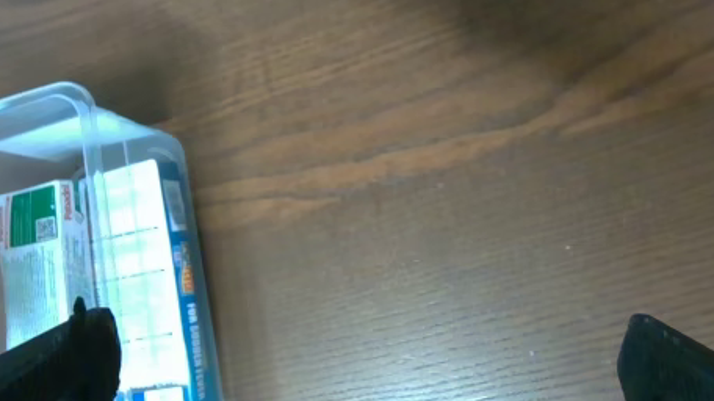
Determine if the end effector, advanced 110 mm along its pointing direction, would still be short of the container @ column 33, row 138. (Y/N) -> Y
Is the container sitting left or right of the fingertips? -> left
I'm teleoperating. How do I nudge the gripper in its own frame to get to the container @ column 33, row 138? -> 194 mm to the left, 35 mm down and 198 mm forward
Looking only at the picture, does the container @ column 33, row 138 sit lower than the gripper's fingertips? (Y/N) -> N
